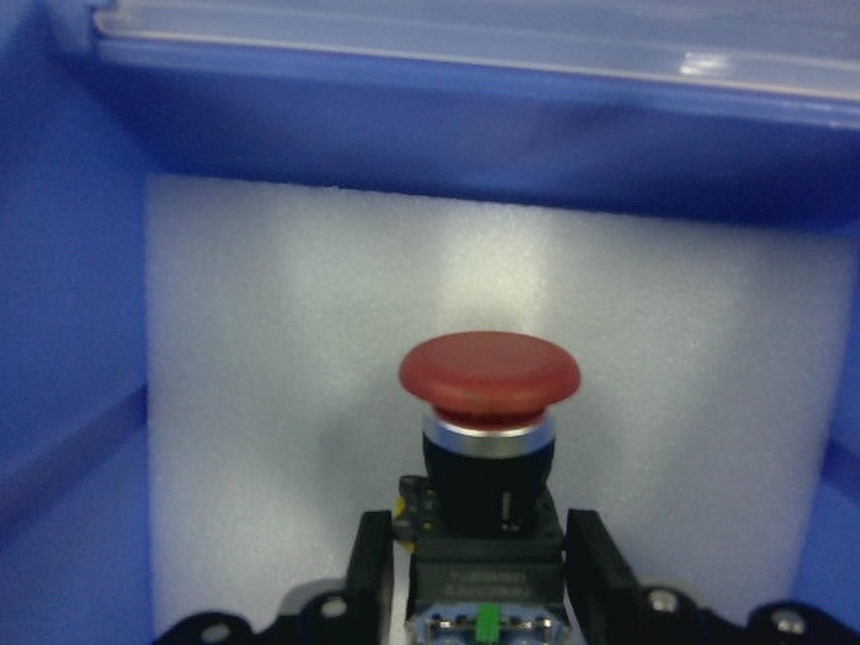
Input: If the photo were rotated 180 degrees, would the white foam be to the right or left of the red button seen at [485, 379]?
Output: right
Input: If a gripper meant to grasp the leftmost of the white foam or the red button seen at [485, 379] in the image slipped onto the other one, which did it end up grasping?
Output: the red button
